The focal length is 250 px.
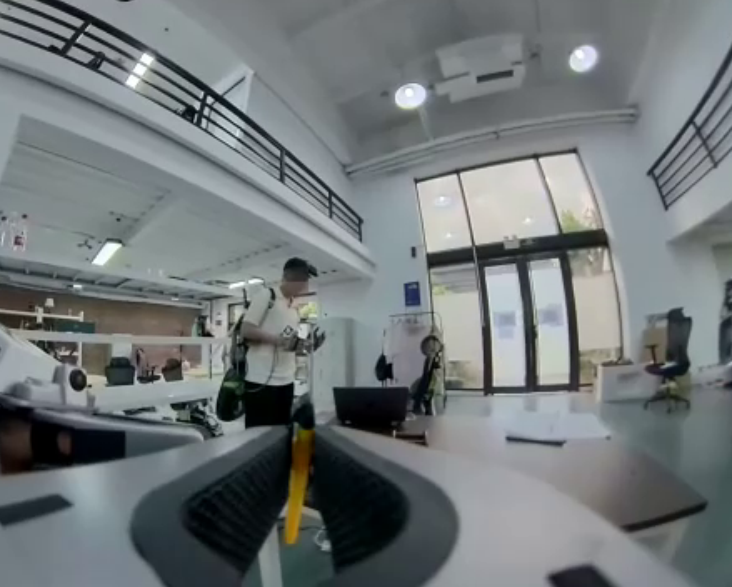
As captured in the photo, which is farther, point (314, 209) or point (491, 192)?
point (491, 192)

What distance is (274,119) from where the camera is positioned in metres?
2.98

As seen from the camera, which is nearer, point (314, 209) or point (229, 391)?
point (229, 391)

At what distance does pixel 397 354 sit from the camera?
4232 millimetres

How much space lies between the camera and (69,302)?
2.94 meters

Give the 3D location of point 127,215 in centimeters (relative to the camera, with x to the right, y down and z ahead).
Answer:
(-253.5, -89.4, 189.8)

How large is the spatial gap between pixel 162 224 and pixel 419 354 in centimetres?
417.6

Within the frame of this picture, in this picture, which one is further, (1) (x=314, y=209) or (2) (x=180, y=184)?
(1) (x=314, y=209)

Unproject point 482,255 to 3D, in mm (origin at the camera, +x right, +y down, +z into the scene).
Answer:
(2106, -664, 4502)

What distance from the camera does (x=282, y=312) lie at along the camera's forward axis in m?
1.52

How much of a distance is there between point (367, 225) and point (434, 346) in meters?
3.54

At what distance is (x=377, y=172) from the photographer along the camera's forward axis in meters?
4.98

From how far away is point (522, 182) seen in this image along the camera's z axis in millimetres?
4362

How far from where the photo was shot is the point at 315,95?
12.333ft

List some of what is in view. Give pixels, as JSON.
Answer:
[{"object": "knife", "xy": [295, 484]}]

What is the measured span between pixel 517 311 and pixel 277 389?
422.9 cm

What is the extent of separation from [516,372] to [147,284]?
513.6cm

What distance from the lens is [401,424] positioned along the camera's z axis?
1034mm
